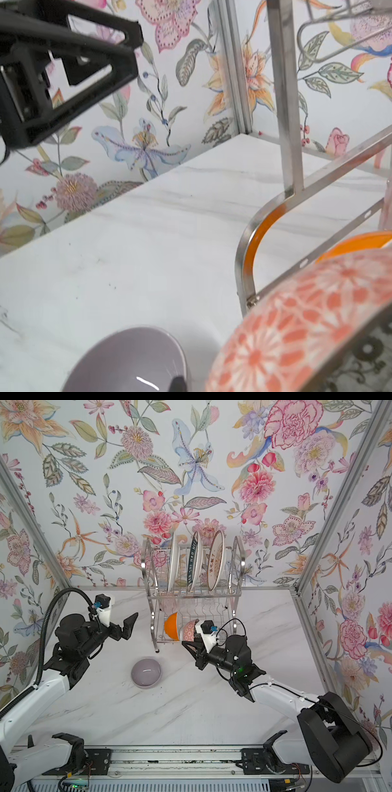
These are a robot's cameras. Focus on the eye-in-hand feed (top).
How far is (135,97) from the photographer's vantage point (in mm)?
716

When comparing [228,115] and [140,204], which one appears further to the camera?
[228,115]

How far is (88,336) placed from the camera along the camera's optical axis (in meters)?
0.399

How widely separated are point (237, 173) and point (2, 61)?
522 mm

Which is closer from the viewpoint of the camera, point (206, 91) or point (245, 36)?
point (245, 36)

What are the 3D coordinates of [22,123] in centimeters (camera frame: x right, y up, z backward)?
(-10.0, 3.9, -18.9)

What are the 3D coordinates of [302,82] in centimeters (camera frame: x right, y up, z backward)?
(21.8, 21.7, -66.6)

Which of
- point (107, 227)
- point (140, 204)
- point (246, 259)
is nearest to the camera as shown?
point (246, 259)

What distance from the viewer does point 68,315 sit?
1.444 ft

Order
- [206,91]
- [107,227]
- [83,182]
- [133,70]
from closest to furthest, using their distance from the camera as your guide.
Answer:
[133,70], [107,227], [83,182], [206,91]

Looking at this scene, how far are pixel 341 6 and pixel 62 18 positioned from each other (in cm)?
46.9

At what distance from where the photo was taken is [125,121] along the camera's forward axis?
0.721 m

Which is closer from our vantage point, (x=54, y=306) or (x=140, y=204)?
(x=54, y=306)

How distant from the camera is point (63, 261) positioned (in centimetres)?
54.9

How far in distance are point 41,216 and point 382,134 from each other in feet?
2.109

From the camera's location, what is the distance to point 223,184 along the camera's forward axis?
634 mm

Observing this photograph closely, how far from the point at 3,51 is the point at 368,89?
0.556 meters

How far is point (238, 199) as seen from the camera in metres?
0.580

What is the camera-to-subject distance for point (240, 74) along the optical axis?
79.6 cm

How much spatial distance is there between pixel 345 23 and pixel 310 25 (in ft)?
0.229

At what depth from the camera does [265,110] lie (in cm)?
79.2

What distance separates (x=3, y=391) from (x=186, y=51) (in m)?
0.672

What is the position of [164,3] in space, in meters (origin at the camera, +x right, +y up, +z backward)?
(-0.066, 0.374, -0.687)
